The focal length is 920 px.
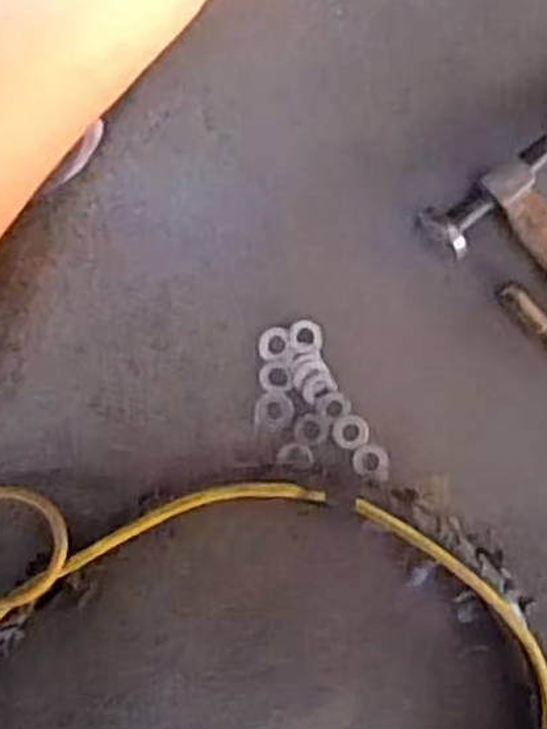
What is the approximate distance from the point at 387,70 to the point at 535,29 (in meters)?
0.103

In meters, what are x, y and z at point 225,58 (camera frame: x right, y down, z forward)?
(-0.029, -0.195, 0.597)

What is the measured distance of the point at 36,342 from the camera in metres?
0.612

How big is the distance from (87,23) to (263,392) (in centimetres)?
41.5

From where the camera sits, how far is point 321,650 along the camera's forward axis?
0.620 m

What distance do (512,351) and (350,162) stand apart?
6.52 inches

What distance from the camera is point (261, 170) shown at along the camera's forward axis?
60.2cm

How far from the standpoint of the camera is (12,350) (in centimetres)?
61.1

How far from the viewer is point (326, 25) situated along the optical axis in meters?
0.597

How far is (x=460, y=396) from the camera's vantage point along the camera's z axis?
61.2cm

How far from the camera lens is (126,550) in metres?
0.610

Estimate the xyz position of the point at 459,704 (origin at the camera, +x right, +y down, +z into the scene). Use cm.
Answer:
(12.7, 23.1, 60.6)

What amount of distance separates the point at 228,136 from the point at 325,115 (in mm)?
65

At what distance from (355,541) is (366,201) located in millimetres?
226

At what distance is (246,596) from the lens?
618 millimetres

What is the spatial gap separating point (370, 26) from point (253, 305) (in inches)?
7.74

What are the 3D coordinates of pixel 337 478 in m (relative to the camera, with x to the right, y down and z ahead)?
(0.042, 0.073, 0.583)

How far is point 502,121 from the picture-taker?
1.989 feet
